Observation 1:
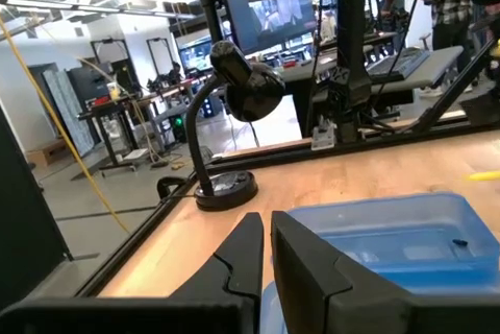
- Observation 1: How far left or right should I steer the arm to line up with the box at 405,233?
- right by 20.6 centimetres
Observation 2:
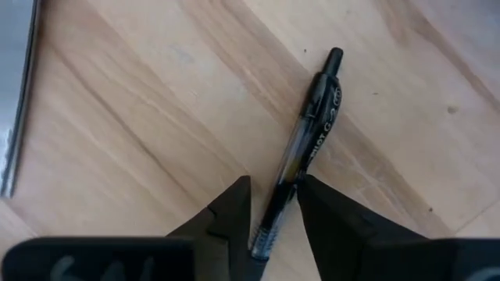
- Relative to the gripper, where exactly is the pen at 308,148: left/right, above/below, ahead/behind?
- right by 1.2 centimetres; up by 1.7 centimetres; back by 0.2 centimetres
